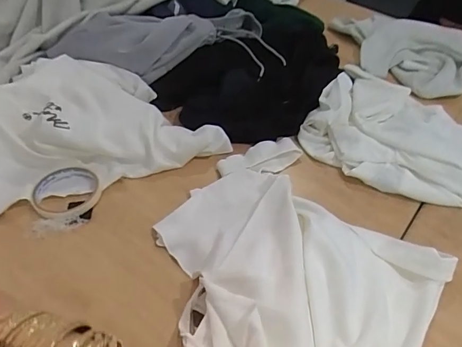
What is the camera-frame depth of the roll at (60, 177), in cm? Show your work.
Edges: (31, 194), (101, 194)
Actual size across the view ≈ 9.7 cm
Size in the image = 101 - 31 = 70 px
Focal length ≈ 380 px
Depth = focal length × actual size / size in the image = 380 × 9.7 / 70 = 52.7 cm
